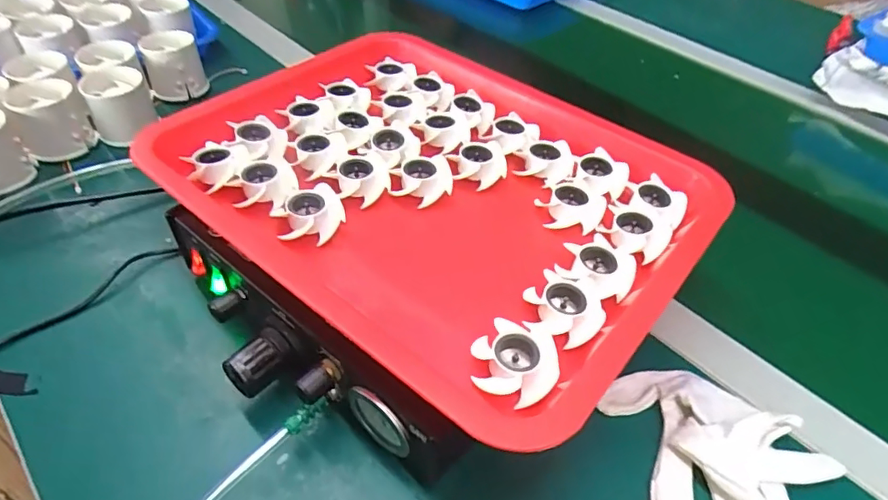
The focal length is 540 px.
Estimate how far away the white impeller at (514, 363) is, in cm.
27.1
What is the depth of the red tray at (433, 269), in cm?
36.0
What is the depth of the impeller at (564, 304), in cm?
29.8
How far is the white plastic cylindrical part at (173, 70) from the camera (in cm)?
54.6
